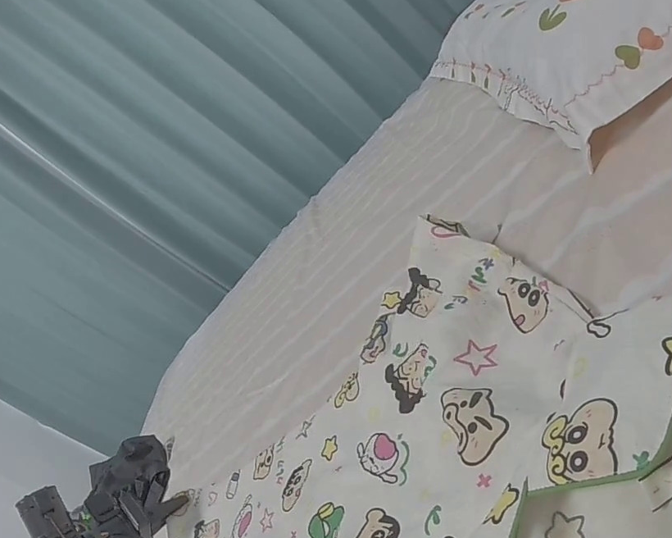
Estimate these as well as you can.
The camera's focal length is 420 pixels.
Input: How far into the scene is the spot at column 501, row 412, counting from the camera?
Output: roughly 21 centimeters
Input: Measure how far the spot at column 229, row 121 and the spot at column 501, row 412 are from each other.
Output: roughly 151 centimeters
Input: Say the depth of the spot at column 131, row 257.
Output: roughly 179 centimeters
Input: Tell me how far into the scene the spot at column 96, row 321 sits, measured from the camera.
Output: roughly 196 centimeters
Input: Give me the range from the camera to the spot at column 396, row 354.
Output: roughly 35 centimeters
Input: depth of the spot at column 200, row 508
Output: roughly 53 centimeters
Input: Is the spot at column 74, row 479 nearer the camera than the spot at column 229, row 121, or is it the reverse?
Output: the spot at column 229, row 121
